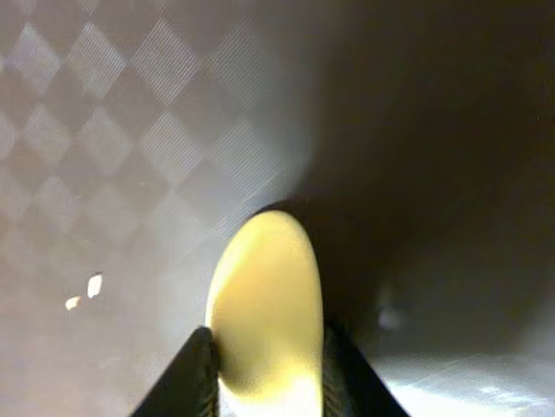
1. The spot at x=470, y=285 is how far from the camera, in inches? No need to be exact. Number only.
3
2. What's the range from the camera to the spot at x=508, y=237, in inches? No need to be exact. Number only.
3
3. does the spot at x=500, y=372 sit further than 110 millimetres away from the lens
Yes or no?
No
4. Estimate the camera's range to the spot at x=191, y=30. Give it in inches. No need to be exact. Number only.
3
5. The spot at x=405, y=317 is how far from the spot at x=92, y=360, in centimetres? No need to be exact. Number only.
9
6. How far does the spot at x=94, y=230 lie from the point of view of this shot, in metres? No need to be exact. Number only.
0.11
